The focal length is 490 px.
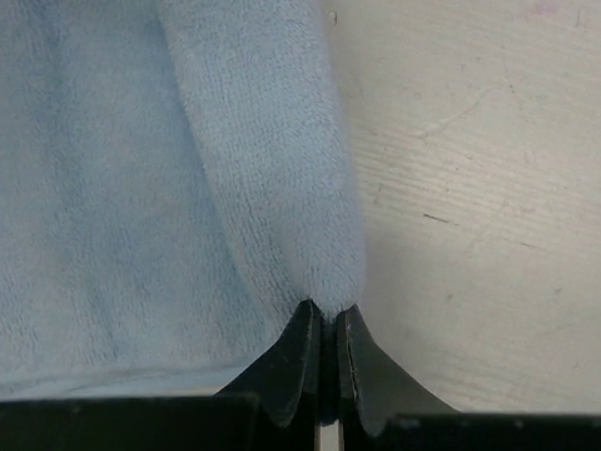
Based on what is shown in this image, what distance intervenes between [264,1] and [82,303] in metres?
0.12

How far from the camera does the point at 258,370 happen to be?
0.302ft

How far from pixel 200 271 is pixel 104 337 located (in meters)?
0.04

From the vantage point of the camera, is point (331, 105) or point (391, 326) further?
point (391, 326)

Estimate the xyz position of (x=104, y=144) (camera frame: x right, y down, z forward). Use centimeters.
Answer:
(-7.0, -2.9, 18.2)

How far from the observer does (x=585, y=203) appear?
0.568ft

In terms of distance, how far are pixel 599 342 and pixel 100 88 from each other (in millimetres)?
203

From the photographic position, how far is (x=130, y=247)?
182 mm

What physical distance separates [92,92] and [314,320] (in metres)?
0.12

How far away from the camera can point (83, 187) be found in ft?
0.60

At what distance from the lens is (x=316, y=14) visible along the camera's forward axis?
0.529 feet

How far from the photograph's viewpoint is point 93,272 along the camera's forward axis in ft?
0.60

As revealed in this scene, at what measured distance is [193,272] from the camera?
0.18 meters

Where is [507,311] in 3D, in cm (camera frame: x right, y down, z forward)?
(7.7, 3.2, 17.6)

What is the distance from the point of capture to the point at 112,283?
0.599 feet

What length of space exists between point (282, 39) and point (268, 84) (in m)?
0.01

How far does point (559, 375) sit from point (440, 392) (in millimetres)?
45

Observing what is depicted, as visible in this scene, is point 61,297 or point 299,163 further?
point 61,297

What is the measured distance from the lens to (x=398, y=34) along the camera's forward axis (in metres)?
0.18

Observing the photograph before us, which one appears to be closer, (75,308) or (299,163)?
(299,163)

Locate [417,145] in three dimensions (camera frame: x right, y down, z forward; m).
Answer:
(0.043, -0.029, 0.181)
